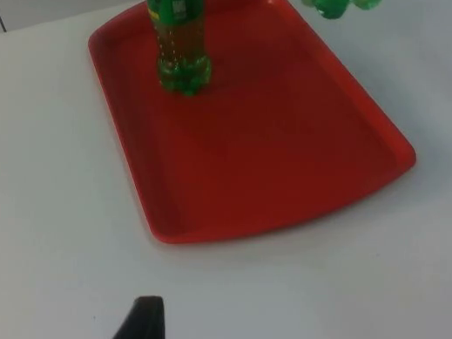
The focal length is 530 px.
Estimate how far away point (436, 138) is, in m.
0.524
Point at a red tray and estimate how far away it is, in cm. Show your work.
Position in the image: (284, 141)
Edge pixels: (123, 146), (346, 70)
Size in pixels = sqrt((346 - 123)^2 + (146 - 70)^2) = 236 px
Real size ≈ 25.6 cm
Depth = focal length * real size / size in pixels = 530 * 25.6 / 236 = 57.5 cm
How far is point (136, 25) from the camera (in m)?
0.669
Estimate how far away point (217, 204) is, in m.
0.496
